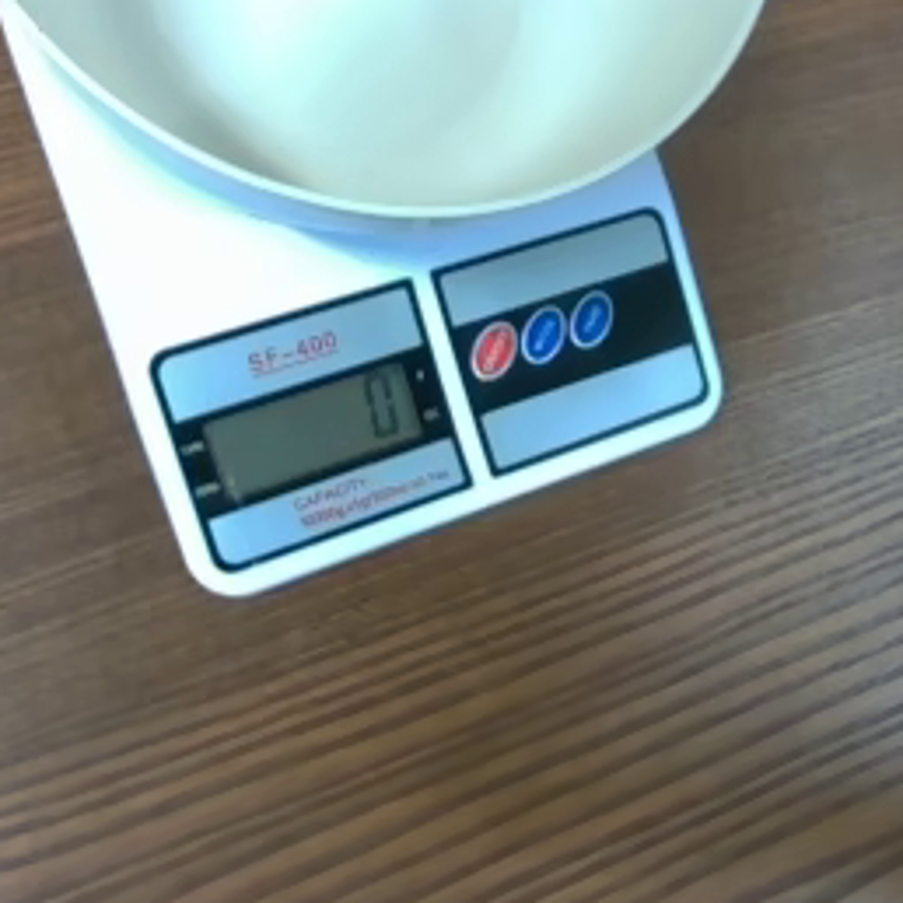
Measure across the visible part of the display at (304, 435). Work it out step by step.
Actual size ≈ 5.2 cm
Edge pixels: (217, 465), (416, 399)
Size in the image = √((416 − 217)² + (465 − 399)²) = 210 px
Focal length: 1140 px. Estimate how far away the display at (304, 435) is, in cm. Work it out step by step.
Distance = focal length × actual size ÷ size in the image = 1140 × 5.2 ÷ 210 = 28.2 cm
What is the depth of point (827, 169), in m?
0.352
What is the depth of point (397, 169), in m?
0.271
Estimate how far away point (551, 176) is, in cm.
23.8
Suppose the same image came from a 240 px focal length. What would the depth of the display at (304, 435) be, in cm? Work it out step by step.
Distance = focal length × actual size ÷ size in the image = 240 × 5.2 ÷ 210 = 5.9 cm
